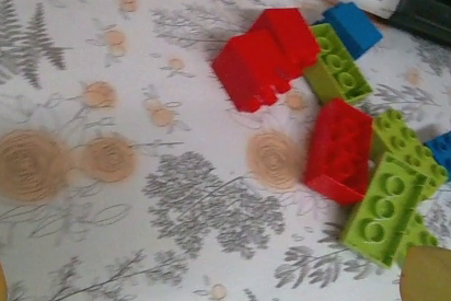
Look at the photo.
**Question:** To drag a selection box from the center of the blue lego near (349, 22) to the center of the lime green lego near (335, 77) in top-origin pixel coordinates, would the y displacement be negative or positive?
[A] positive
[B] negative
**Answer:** A

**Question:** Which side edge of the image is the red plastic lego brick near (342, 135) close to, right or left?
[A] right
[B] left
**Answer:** A

